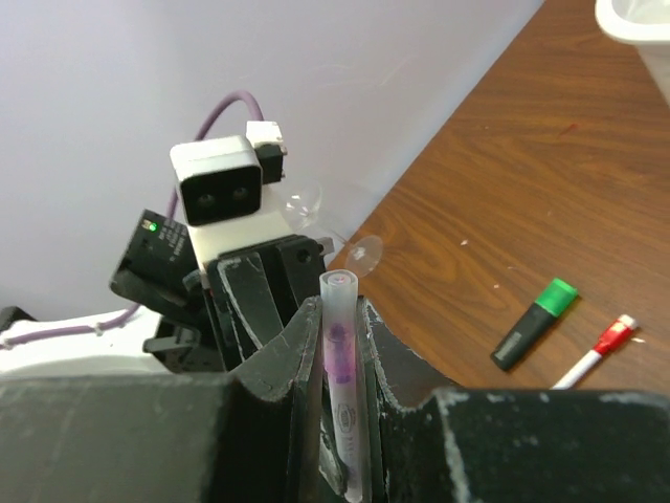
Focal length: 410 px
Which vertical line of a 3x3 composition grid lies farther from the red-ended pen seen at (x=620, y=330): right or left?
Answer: Left.
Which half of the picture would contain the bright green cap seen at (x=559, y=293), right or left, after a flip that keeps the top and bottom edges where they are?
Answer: Left.
